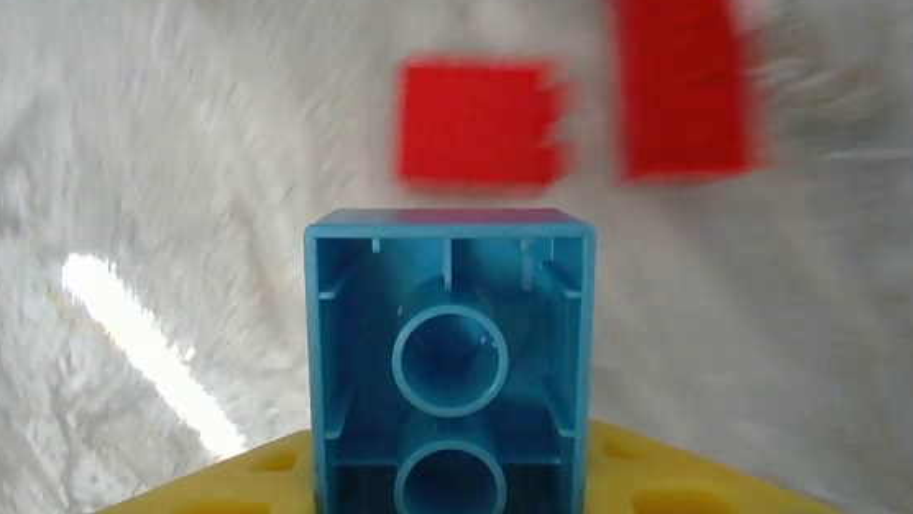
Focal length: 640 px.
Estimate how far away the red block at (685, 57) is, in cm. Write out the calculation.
True size ≈ 3.3 cm
Opposite edges: (620, 60), (748, 55)
Size in pixels = √((748 - 620)² + (60 - 55)²) = 128 px
Depth = focal length · true size / size in pixels = 640 · 3.3 / 128 = 16.5 cm
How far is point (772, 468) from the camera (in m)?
0.179
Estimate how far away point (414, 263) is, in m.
0.079
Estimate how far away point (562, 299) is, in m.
0.073
